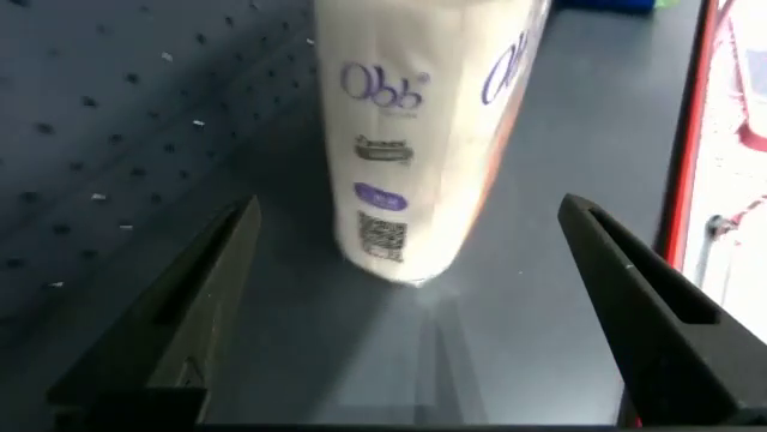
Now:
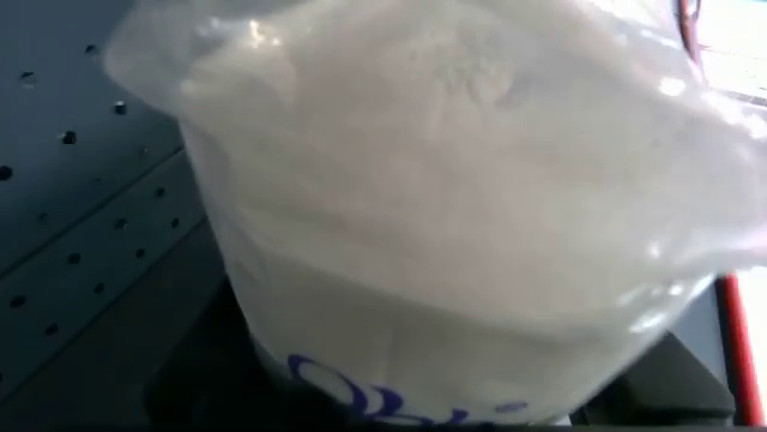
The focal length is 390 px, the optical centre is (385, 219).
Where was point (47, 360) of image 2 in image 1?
[187, 205]
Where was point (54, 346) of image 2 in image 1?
[190, 196]
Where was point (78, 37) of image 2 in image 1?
out of view
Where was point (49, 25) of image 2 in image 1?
out of view
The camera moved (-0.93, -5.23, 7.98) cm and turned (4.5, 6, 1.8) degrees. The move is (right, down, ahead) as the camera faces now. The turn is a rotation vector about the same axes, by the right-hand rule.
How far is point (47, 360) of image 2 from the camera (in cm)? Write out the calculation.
In image 1: (187, 205)
Lens distortion: small
Without the rotation = (187, 205) rotated by (-4.5, -6, -1.8) degrees = (132, 243)
Parallax in y = 243 - 360 = -117 px
Pixels from centre = 243 - 219 = 24 px
Depth = (focal length * move down - pixels from centre * move ahead) / parallax = (390 * (-5.23) - 24 * 7.98) / (-117) = (-2039.7 - 191.52) / (-117) = -2231.22 / (-117) = 19.1 cm
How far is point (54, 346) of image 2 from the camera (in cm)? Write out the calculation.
In image 1: (190, 196)
Lens distortion: small
Without the rotation = (190, 196) rotated by (-4.5, -6, -1.8) degrees = (136, 233)
Parallax in y = 233 - 346 = -113 px
Pixels from centre = 233 - 219 = 14 px
Depth = (focal length * move down - pixels from centre * move ahead) / parallax = (390 * (-5.23) - 14 * 7.98) / (-113) = (-2039.7 - 111.72) / (-113) = -2151.42 / (-113) = 19.0 cm
